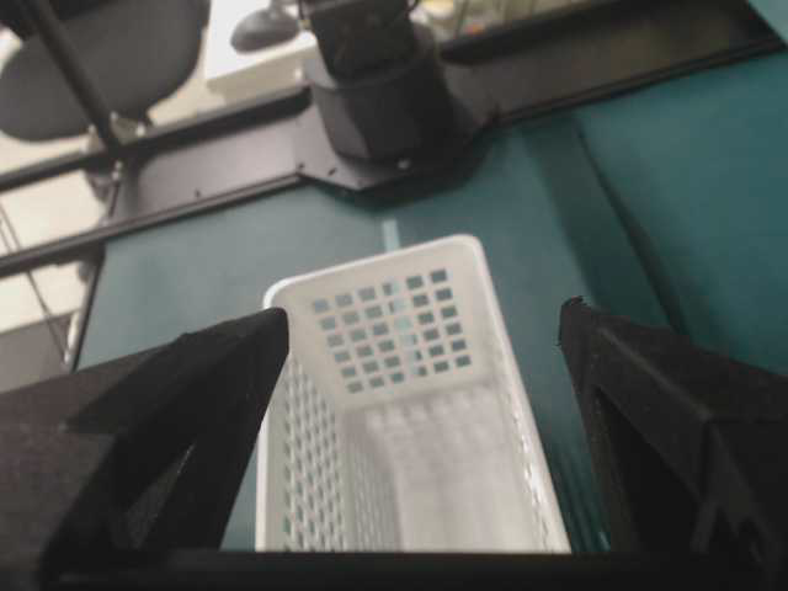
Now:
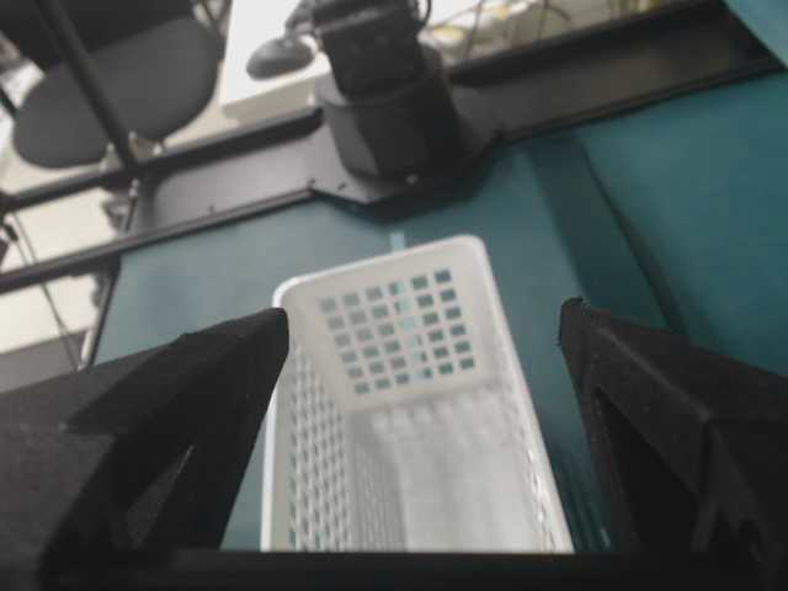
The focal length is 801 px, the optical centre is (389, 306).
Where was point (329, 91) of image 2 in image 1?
[318, 73]
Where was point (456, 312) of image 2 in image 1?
[452, 311]
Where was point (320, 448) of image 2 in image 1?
[313, 451]
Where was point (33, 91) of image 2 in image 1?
[13, 61]
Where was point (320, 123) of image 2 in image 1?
[309, 103]
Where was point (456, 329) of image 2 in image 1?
[451, 328]
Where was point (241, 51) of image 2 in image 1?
[225, 22]
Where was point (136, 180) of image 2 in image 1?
[118, 162]
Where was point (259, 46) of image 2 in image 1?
[243, 17]
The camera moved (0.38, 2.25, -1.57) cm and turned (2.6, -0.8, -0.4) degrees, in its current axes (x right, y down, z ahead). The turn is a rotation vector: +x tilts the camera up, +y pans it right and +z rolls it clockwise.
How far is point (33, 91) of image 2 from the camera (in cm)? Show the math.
In image 1: (13, 61)
Lens distortion: small
Corrected for the turn = (13, 61) rotated by (-2.6, 0.8, 0.4) degrees = (33, 99)
Disparity in y = 99 − 91 = 8 px, too small to triangulate
Depth ≈ 197.3 cm
